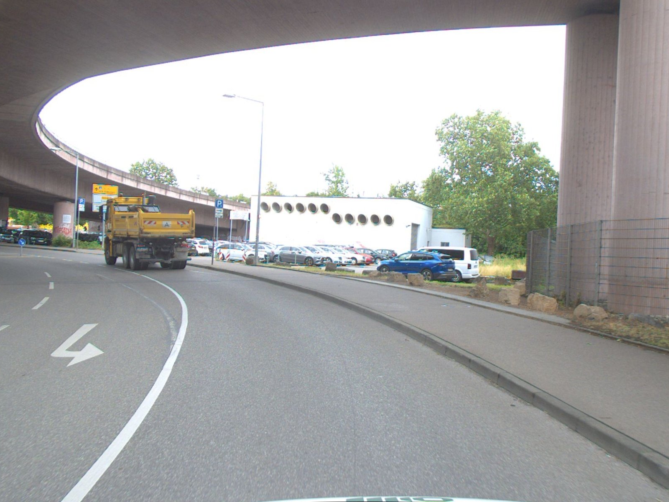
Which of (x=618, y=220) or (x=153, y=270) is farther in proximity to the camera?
(x=153, y=270)

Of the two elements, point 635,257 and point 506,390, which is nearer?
point 506,390

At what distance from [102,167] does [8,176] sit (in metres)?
11.1

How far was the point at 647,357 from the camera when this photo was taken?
8554 mm

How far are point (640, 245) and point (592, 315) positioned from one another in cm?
284

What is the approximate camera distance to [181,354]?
939 cm

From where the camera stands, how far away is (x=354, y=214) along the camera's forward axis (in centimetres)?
7547

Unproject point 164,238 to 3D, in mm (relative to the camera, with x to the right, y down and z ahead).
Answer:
(-7635, -526, 30725)

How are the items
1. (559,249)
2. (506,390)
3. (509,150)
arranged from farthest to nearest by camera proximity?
(509,150) → (559,249) → (506,390)

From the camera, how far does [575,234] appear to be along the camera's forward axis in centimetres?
1810

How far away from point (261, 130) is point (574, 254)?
842 inches

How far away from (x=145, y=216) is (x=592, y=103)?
1926 cm

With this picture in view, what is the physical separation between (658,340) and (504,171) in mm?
71643

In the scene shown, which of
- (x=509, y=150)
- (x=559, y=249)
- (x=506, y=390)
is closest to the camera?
(x=506, y=390)

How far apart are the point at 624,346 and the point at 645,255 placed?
6.62 m

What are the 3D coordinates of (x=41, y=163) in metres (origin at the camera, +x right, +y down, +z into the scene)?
(-26.15, -7.44, 61.56)

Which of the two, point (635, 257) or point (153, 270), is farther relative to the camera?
point (153, 270)

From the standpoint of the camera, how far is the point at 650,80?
15280 mm

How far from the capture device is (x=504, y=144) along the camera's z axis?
77.3m

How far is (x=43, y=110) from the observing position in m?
43.1

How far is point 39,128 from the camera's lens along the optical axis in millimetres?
50150

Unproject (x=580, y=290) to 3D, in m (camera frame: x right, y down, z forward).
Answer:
(6.39, 0.99, 17.29)

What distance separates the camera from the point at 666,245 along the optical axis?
15.0 meters
